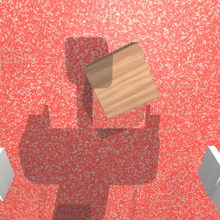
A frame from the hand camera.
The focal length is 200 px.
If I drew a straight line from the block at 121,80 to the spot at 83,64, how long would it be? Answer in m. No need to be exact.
approximately 0.07 meters
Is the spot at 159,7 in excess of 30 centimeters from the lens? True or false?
false
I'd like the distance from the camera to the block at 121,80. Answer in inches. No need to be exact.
approximately 7 inches
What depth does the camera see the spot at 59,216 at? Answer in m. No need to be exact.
approximately 0.29 meters
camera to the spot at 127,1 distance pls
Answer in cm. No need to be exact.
approximately 20 centimeters
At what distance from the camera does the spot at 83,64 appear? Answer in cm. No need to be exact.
approximately 22 centimeters
